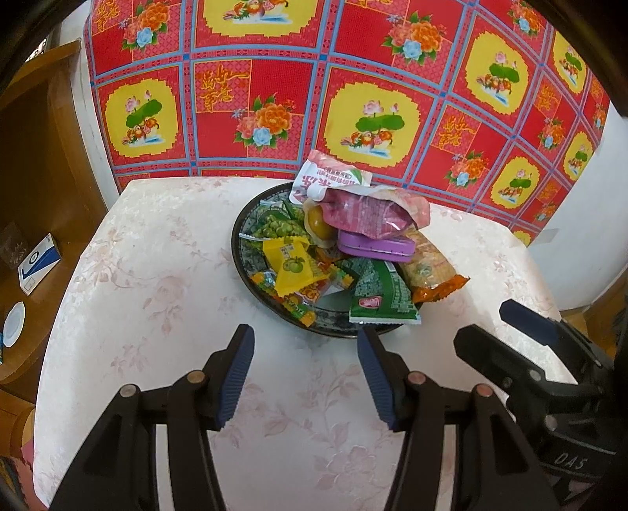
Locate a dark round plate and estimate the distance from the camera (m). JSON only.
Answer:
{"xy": [240, 252], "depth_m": 0.182}

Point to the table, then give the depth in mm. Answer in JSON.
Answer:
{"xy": [157, 275], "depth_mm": 174}

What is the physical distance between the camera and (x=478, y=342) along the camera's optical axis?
0.291 ft

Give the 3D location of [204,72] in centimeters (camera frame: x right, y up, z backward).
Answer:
(-10.8, 21.0, -18.0)

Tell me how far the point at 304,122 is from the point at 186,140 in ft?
0.487

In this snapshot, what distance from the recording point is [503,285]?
225 mm

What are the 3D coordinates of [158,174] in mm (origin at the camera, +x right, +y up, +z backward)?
(-205, 131, -276)

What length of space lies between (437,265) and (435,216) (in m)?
0.149

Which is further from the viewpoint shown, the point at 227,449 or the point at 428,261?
the point at 428,261

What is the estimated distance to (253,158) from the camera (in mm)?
279

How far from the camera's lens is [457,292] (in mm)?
211

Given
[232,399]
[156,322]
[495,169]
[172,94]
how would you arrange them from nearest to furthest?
[232,399], [156,322], [172,94], [495,169]

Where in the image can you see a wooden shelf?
(35, 177)

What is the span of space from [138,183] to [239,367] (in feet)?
0.943

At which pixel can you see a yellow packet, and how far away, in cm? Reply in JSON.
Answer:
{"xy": [291, 269], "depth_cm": 14.1}

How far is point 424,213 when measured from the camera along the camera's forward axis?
0.520 ft

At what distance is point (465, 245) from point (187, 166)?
0.378 meters

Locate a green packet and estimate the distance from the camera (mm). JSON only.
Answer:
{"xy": [383, 301], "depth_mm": 149}

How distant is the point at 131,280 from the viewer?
16.7 centimetres

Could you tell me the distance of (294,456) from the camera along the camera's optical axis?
114 millimetres

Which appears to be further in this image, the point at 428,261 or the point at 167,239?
the point at 167,239

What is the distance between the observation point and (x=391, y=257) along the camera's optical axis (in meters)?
0.157

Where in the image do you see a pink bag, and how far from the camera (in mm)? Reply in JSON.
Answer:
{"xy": [373, 212], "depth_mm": 147}
